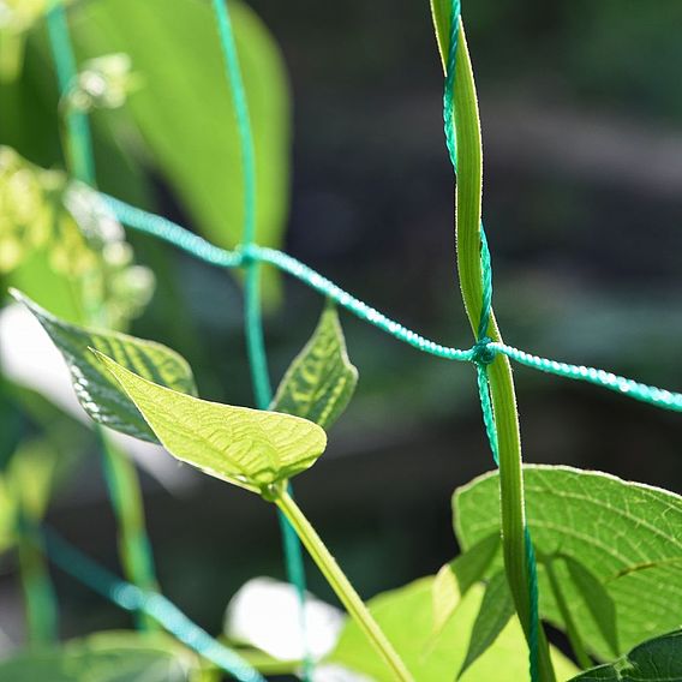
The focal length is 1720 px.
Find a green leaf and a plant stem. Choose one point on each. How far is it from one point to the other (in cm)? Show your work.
Green leaf: at (225, 432), depth ~ 32.8 cm
Plant stem: at (474, 307), depth ~ 32.6 cm
Difference in the image plane ~ 5.3 cm
Depth difference = 32.8 - 32.6 = 0.2 cm
Total distance = sqrt(difference in the image plane**2 + depth difference**2) = sqrt(5.3**2 + 0.2**2) = 5.3 cm
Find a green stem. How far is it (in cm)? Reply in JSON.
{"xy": [341, 585], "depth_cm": 34.7}
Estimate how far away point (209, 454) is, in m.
0.335
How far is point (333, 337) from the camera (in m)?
0.364
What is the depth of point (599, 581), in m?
0.355
